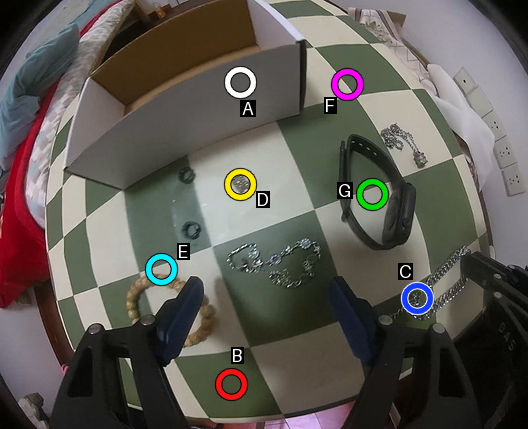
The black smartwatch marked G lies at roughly 130 millimetres from the camera.
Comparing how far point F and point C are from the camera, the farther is point F.
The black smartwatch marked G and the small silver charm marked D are 95 millimetres apart.
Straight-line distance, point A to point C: 193 millimetres.
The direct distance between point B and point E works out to 113 millimetres.
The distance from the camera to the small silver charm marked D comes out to 140 millimetres.
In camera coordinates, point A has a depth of 94 millimetres.
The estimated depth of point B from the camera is 129 millimetres.
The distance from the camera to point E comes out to 145 millimetres.
